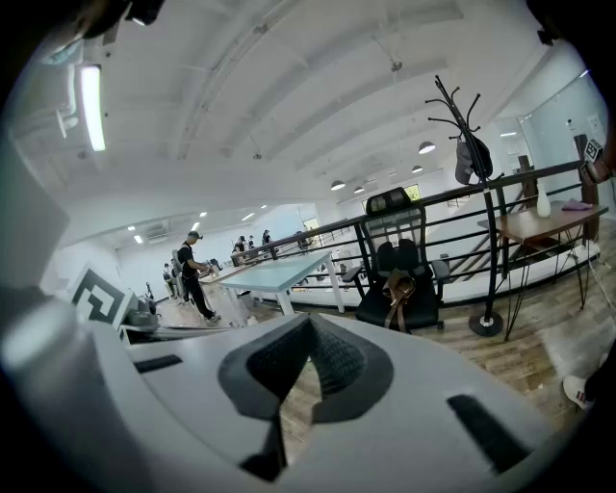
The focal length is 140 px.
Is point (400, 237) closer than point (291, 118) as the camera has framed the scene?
Yes

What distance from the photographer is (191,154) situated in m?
2.39

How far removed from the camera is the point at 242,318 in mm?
1724

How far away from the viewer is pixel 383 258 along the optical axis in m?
1.07

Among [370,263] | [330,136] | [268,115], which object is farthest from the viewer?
[330,136]

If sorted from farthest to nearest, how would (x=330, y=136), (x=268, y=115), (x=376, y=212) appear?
(x=330, y=136), (x=268, y=115), (x=376, y=212)

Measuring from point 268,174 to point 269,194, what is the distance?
25.19 inches

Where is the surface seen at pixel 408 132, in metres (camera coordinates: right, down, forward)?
(3.083, -3.426, 3.241)

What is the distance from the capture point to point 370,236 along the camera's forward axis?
45.19 inches

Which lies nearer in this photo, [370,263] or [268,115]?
[370,263]

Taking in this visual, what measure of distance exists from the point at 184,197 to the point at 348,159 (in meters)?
5.08

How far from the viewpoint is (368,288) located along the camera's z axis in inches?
60.66

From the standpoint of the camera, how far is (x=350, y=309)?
1.54 meters

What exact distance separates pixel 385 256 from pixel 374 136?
453.1cm

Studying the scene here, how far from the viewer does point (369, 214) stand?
1.13m

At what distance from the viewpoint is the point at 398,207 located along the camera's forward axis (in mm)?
970

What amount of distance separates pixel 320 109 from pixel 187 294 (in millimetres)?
4792

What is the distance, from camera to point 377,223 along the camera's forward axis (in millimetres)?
1098

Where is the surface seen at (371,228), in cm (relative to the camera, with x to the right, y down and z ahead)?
(52.3, -12.9, 113.9)

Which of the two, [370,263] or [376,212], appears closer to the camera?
[376,212]

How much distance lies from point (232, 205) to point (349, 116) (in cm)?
381.5

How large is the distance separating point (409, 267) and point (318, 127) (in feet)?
13.03

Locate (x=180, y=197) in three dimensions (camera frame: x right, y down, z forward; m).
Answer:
(-2.821, -1.028, 2.520)
